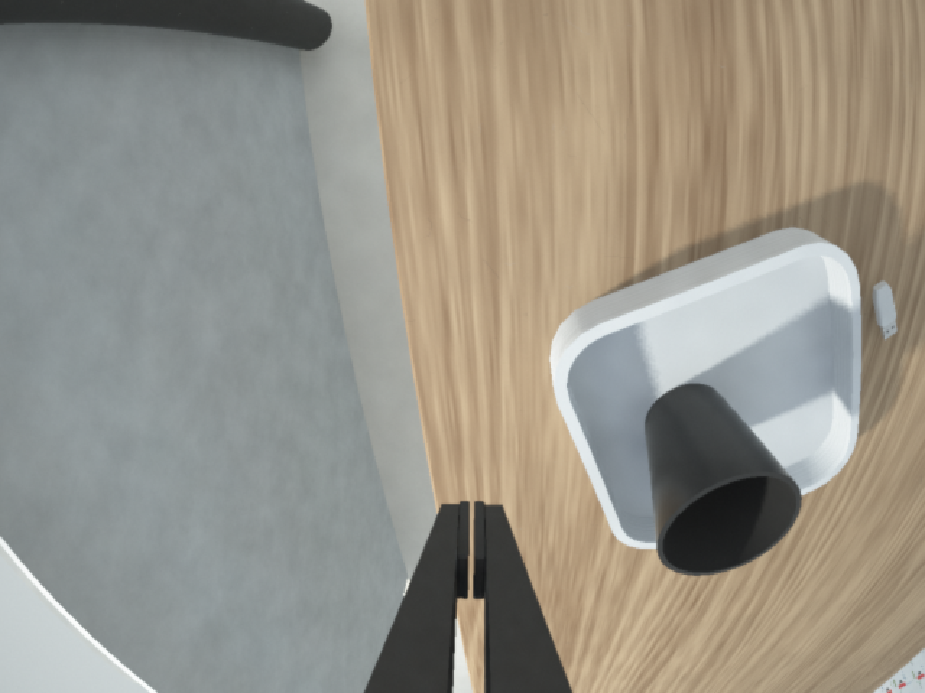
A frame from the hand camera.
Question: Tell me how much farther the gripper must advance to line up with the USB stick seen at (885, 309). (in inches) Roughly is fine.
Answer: To be level with the USB stick seen at (885, 309), the gripper must still advance 5 in.

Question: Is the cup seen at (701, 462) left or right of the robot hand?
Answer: To center on the cup seen at (701, 462), the arm must translate right.

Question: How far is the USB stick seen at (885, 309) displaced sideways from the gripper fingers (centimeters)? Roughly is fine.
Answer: The left/right displacement of the USB stick seen at (885, 309) relative to the tool tip is 26 cm to the right.

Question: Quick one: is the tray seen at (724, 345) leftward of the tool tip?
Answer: No

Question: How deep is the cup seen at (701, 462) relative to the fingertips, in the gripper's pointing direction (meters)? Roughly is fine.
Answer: The fingertips would draw level with the cup seen at (701, 462) after a forward move of 0.09 m.

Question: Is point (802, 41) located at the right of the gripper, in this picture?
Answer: Yes

